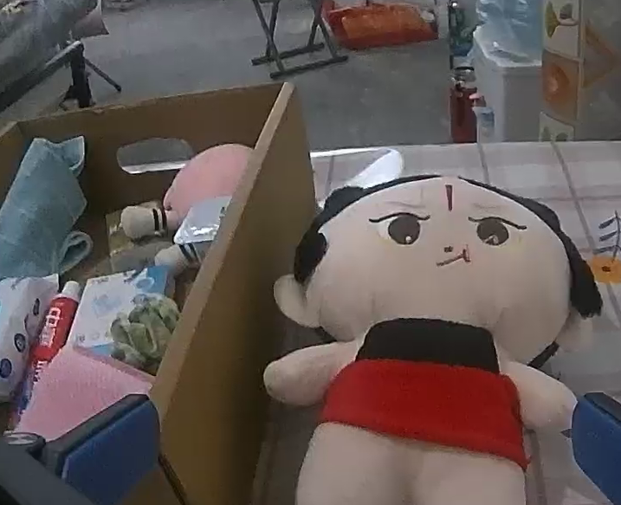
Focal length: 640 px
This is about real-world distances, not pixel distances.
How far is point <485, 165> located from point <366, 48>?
Approx. 184.6 cm
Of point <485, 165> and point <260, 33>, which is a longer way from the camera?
Point <260, 33>
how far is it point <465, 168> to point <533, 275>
Approx. 28.1 cm
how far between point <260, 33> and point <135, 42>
Approx. 64.5 cm
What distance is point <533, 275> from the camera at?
Approx. 29.6 cm
